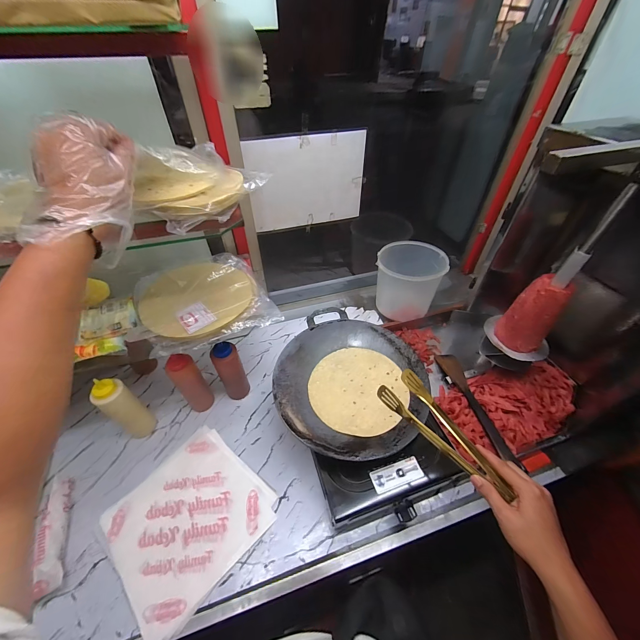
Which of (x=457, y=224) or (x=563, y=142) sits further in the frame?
(x=457, y=224)

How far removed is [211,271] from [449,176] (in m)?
0.92

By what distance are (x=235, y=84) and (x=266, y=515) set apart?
0.83 meters

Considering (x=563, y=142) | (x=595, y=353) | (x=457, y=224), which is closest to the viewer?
(x=563, y=142)

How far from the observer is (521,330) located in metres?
0.58

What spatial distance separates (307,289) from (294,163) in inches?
18.07

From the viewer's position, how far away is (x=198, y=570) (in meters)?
0.51

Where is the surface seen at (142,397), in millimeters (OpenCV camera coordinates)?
(-489, 214, 778)

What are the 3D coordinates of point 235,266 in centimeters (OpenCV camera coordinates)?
(-19.7, -12.4, 65.9)

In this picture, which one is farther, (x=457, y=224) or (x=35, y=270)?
(x=457, y=224)

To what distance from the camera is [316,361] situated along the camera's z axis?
667 mm

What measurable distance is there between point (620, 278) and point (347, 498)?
0.63 metres

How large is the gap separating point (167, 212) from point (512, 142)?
87.5cm

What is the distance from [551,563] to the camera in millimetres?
332

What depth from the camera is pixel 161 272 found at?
2.141ft

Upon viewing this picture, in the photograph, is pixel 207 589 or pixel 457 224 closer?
pixel 207 589

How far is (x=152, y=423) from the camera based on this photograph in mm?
707

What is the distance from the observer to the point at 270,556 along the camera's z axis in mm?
525

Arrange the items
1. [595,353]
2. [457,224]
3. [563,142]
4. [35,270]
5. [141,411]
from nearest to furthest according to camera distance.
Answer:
[35,270] < [563,142] < [595,353] < [141,411] < [457,224]

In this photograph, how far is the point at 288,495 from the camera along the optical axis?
0.59 metres

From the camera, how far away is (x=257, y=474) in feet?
2.04

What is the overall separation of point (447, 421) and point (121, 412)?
65.7 centimetres

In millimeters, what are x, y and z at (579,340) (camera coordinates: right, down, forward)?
(535, 43, 582)
